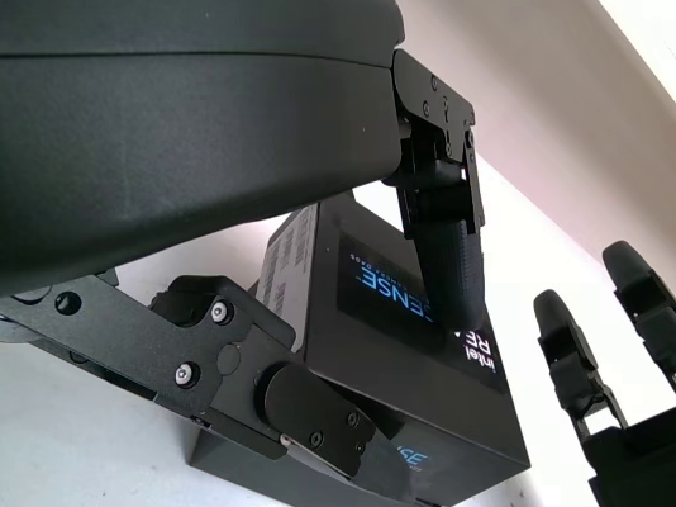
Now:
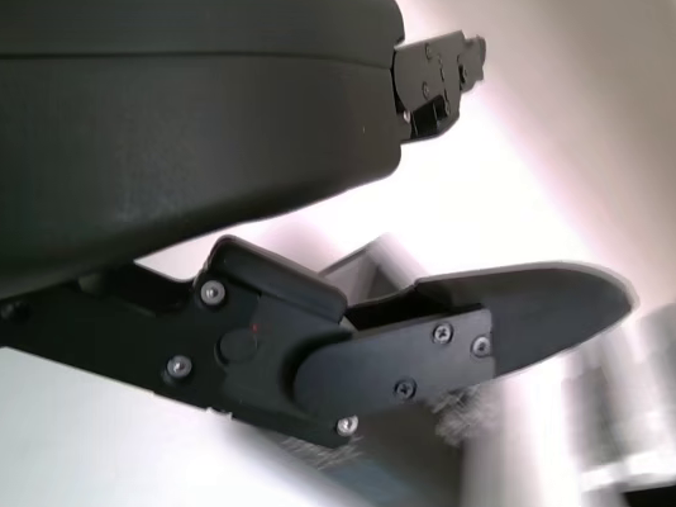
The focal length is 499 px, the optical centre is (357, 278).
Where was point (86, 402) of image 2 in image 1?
out of view
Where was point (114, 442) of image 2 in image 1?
[34, 491]
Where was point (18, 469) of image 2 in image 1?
out of view
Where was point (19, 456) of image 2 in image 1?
out of view
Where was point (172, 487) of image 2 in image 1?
out of view
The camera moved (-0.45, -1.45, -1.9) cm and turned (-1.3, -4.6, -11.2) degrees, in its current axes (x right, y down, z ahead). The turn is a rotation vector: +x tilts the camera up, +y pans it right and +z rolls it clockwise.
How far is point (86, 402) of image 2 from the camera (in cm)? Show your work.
Match in image 1: out of view, so can't triangulate
Depth ≈ 14.0 cm
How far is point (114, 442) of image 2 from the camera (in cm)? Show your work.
Match in image 1: (34, 491)
Lens distortion: small
Corrected for the turn = (34, 491) rotated by (1.3, 4.6, 11.2) degrees = (59, 409)
Shift in x = 59 − 114 = -55 px
Pixels from centre = 59 − 357 = -298 px
Depth = (focal length × move right − pixels from centre × move ahead) ÷ shift = (499 × (-0.45) − (-298) × (-1.9)) ÷ (-55) = (-224.55 − 566.2) ÷ (-55) = -790.75 ÷ (-55) = 14.4 cm
